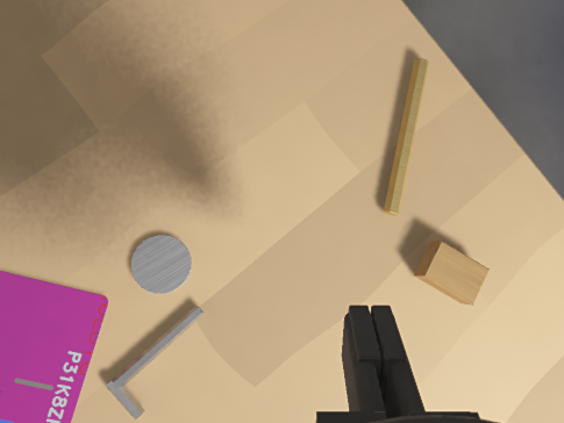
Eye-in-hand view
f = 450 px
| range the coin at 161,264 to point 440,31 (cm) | 131.0 |
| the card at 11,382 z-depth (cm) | 19.1 |
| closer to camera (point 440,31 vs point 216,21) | point 216,21 |
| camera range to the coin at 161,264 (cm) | 20.3 |
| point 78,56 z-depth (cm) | 21.1 |
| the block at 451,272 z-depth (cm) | 20.8 |
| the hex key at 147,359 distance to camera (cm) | 19.5 |
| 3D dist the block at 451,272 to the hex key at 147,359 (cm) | 14.0 |
